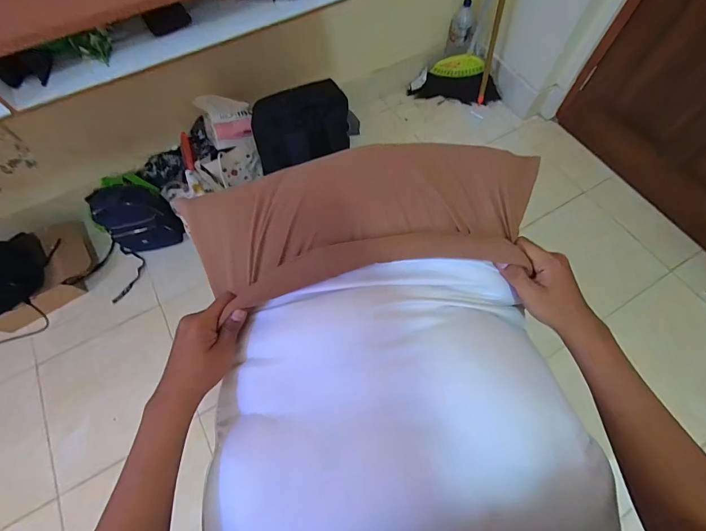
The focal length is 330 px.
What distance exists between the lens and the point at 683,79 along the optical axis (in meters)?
1.03

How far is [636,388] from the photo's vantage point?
336 mm

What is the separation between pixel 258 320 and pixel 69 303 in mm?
1074

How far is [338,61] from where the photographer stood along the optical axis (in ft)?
4.70

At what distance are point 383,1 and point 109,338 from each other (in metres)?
1.60

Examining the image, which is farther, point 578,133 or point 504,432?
point 578,133

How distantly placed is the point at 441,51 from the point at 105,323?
5.570 feet

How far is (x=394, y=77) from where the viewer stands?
4.804ft

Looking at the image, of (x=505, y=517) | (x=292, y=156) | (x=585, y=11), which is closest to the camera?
(x=505, y=517)

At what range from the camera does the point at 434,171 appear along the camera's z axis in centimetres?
40.8

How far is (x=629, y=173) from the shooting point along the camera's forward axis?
1.26 meters

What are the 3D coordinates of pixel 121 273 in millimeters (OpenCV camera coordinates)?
(-859, 31, 1211)

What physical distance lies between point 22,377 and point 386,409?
1.25 meters

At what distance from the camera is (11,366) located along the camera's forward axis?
0.99m

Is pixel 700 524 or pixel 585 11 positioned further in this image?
pixel 585 11

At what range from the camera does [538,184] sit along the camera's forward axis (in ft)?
4.37

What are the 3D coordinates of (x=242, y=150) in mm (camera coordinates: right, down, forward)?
(-365, -379, 1082)

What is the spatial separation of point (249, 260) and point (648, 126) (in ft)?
4.80

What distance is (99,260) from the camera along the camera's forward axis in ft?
3.76

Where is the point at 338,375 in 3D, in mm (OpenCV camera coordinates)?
(-14, 107, 316)

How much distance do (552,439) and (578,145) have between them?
56.01 inches

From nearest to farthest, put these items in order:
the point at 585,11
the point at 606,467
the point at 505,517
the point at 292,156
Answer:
1. the point at 505,517
2. the point at 606,467
3. the point at 292,156
4. the point at 585,11

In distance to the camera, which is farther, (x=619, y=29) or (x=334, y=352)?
(x=619, y=29)
